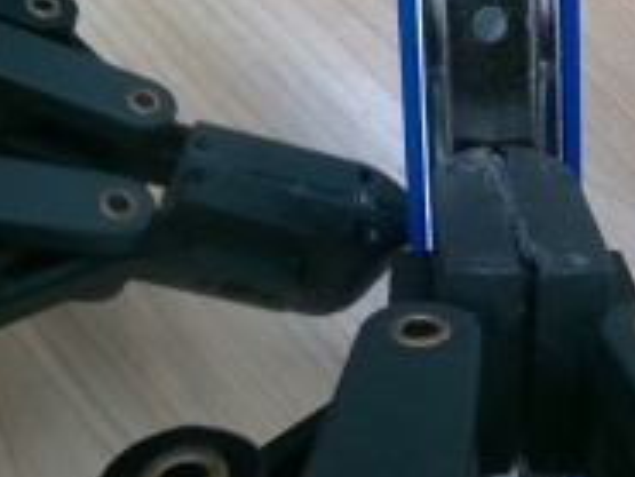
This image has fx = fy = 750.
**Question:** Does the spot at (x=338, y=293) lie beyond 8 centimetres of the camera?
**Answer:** yes

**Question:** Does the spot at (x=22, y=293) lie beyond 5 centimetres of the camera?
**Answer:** yes

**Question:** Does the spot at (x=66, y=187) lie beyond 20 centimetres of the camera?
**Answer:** no

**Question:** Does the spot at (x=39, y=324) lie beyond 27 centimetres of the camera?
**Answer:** no

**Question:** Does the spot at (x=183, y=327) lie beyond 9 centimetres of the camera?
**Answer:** yes

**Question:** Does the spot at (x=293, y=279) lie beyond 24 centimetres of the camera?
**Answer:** no

